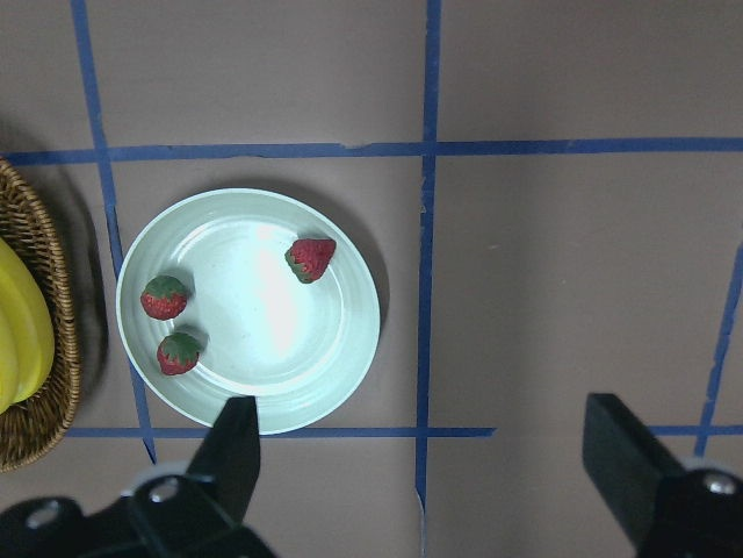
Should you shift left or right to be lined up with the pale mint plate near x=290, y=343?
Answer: Left.
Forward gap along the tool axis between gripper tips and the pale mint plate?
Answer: ~26.2 cm.
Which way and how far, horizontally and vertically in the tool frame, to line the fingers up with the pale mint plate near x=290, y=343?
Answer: 8.9 cm left; 6.9 cm down.
